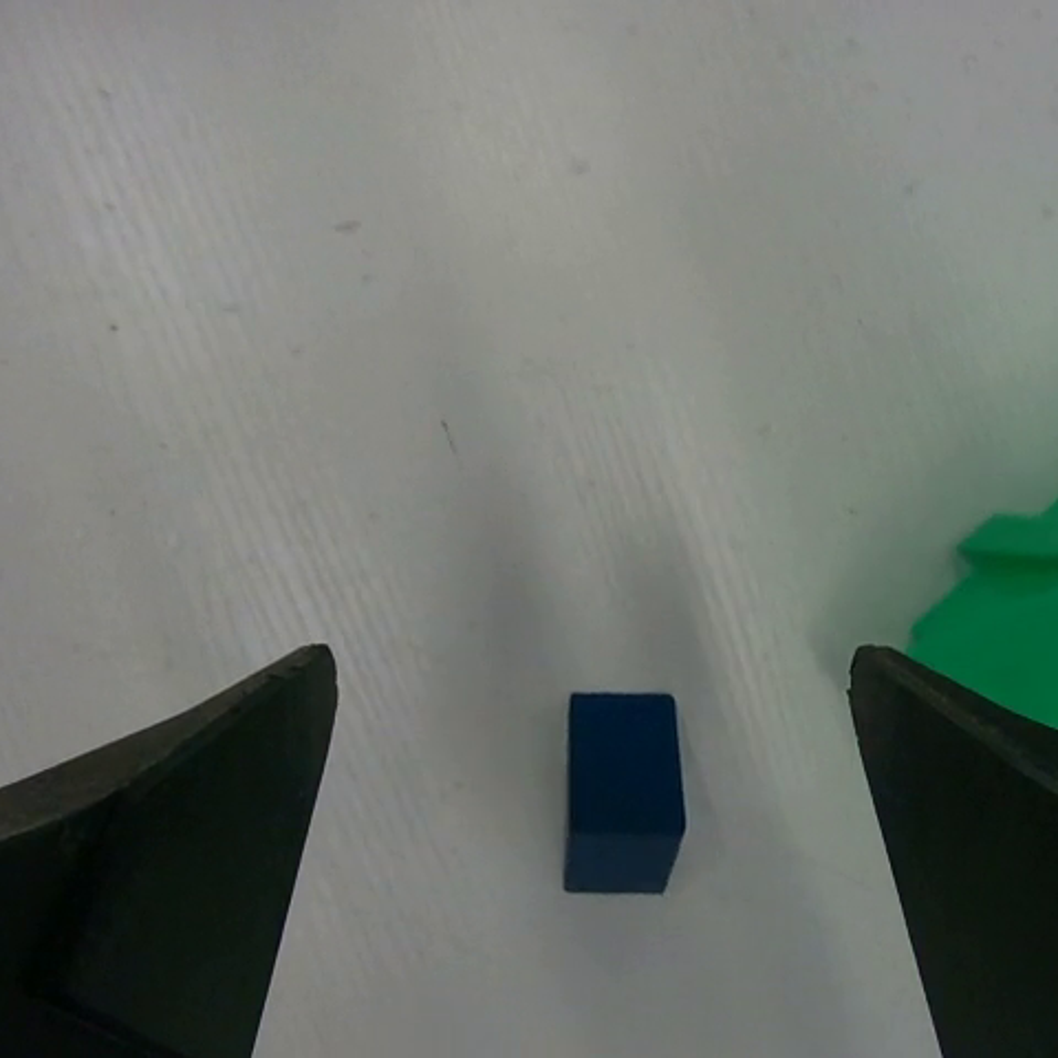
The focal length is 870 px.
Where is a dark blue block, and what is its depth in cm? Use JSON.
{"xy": [622, 737], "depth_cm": 22.4}
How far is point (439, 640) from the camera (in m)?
0.235
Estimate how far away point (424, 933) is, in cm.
23.7
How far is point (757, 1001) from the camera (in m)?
0.245
